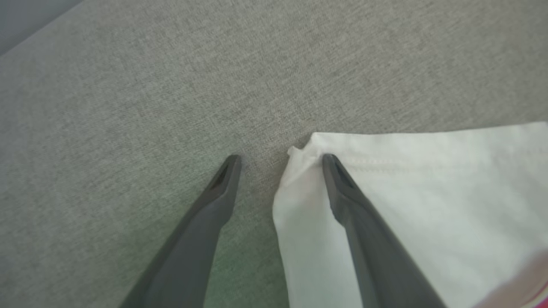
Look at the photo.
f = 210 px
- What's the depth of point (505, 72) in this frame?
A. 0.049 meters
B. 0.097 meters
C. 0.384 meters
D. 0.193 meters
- B
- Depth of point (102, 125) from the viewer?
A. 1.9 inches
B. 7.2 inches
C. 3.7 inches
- C
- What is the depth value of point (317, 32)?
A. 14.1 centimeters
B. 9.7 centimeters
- B
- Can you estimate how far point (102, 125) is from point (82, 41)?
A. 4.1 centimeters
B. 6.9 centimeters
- A
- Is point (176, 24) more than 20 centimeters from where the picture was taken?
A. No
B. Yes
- A
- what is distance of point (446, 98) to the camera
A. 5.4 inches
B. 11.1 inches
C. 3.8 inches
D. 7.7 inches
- C
